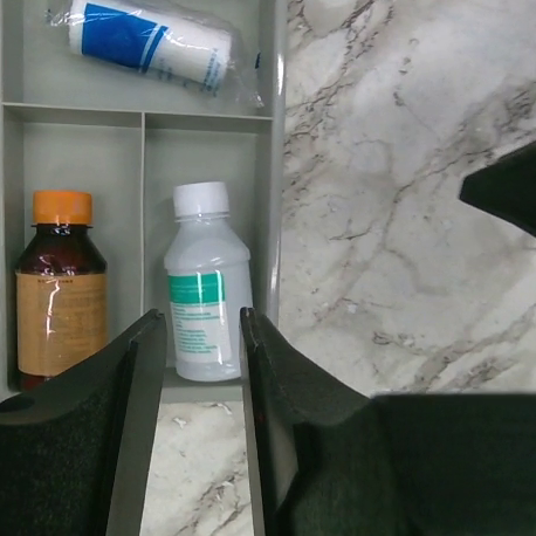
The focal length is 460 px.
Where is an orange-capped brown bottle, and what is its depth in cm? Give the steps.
Pixel: (62, 301)
Edge pixels: (18, 290), (105, 289)
Apparent size = sqrt((105 - 18)**2 + (290 - 289)**2) = 87 px
True size ~ 4.1 cm
Distance from the camera = focal length * true size / apparent size = 460 * 4.1 / 87 = 21.7 cm
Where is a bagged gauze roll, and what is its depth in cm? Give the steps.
Pixel: (162, 39)
Edge pixels: (55, 7), (253, 67)
Apparent size = sqrt((253 - 55)**2 + (67 - 7)**2) = 207 px
True size ~ 10.8 cm
Distance from the camera = focal length * true size / apparent size = 460 * 10.8 / 207 = 24.0 cm
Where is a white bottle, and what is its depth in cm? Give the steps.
Pixel: (208, 258)
Edge pixels: (199, 184), (220, 379)
Apparent size = sqrt((220 - 199)**2 + (379 - 184)**2) = 196 px
True size ~ 9.8 cm
Distance from the camera = focal length * true size / apparent size = 460 * 9.8 / 196 = 23.0 cm
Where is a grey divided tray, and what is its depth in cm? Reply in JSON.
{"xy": [77, 123], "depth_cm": 24.9}
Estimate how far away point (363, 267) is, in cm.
28.5
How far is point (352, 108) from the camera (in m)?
0.28
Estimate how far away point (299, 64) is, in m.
0.27
